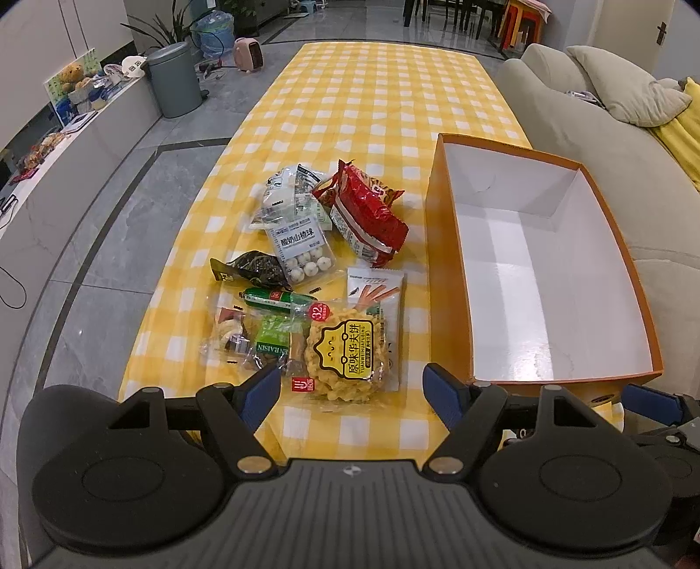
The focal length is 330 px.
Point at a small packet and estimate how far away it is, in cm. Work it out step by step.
Pixel: (300, 244)
Edge pixels: (291, 221), (315, 279)
Size in the image = √((315 − 291)² + (279 − 221)²) = 63 px
Actual size ≈ 7.3 cm
Depth = focal length × actual size / size in the image = 330 × 7.3 / 63 = 38.2 cm
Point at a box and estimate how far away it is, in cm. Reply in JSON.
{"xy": [538, 299], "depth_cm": 36.4}
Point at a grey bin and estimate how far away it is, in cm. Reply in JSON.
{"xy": [171, 66], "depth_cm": 118.2}
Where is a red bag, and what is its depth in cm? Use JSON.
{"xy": [361, 214], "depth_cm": 34.7}
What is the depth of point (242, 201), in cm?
45.1
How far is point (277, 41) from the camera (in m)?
2.13
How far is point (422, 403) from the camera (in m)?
0.30
